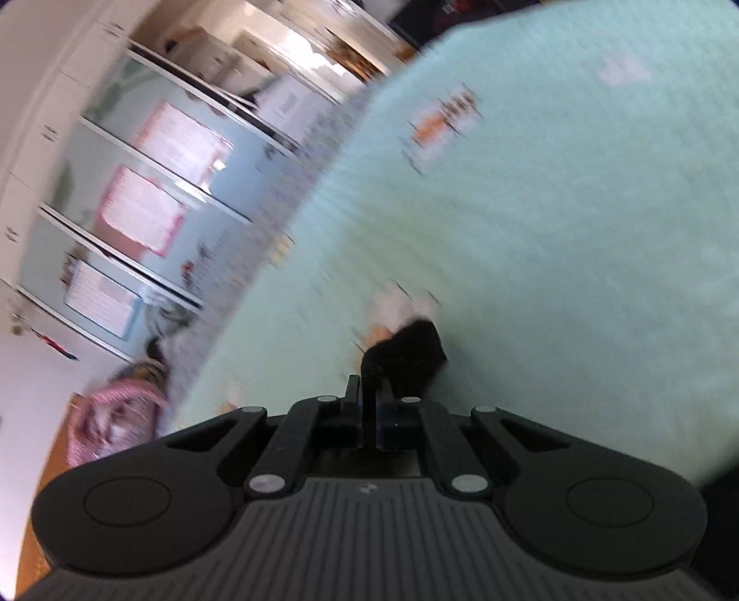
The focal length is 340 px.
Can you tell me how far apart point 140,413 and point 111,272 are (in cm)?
139.2

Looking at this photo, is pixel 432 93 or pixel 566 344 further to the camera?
pixel 432 93

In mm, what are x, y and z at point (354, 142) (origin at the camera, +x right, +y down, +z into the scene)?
(-38, -348, 696)

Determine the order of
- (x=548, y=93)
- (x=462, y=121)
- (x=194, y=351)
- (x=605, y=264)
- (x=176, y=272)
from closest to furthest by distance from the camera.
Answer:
(x=605, y=264)
(x=548, y=93)
(x=462, y=121)
(x=194, y=351)
(x=176, y=272)

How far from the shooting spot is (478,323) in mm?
220

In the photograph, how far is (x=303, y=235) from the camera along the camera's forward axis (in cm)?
65.3

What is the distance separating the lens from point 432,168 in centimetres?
37.4

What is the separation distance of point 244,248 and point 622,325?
4.102 ft

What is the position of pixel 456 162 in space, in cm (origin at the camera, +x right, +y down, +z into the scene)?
(9.0, -14.9, 33.8)

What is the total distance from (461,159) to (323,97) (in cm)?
211.1

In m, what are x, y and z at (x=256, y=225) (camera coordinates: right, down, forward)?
(-0.450, -0.299, 1.272)

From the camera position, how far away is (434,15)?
1130 mm

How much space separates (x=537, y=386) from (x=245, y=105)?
2.38 m

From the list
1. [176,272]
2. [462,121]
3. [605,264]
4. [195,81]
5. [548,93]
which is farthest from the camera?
[176,272]

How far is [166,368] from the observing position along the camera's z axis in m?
1.54

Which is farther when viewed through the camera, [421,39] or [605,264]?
[421,39]

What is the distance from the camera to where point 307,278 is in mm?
522

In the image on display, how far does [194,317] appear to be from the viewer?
2319mm

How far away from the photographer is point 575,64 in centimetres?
24.0

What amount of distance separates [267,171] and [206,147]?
45.9 cm

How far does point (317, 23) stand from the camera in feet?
7.49

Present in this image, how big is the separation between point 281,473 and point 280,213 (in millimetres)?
1006

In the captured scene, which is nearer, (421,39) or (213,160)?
(421,39)
